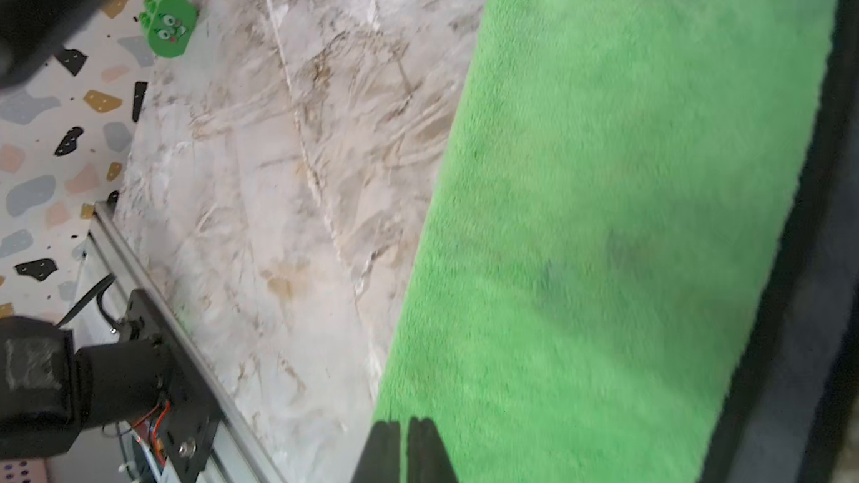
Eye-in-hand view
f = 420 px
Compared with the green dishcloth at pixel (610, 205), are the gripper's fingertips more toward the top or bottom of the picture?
Bottom

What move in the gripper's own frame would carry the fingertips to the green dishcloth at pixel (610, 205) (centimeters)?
Right: 8.2 cm / up: 1.0 cm / forward: 8.9 cm

